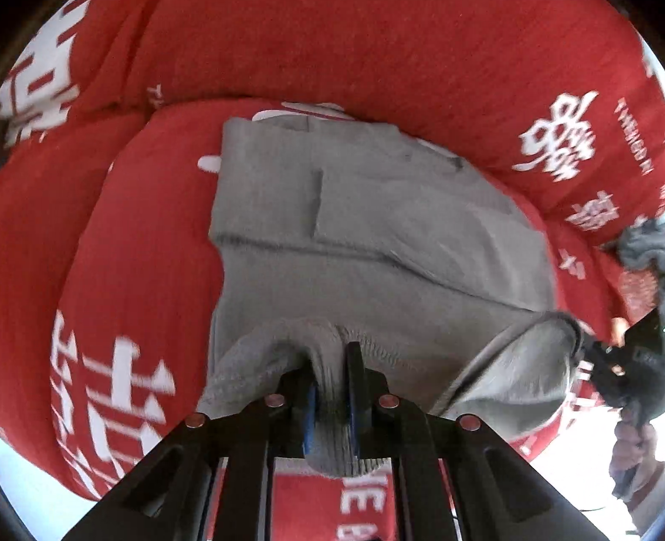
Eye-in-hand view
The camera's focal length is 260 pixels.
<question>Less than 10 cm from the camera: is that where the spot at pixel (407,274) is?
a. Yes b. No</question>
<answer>b</answer>
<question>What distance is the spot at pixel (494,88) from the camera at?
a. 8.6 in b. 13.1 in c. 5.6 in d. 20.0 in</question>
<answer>a</answer>
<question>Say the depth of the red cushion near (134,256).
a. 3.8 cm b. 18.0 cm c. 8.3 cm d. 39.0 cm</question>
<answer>b</answer>
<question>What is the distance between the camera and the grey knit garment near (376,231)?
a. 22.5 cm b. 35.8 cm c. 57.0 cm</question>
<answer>a</answer>
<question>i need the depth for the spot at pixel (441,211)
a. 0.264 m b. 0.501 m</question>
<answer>a</answer>
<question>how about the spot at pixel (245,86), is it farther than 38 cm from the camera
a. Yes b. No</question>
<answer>b</answer>
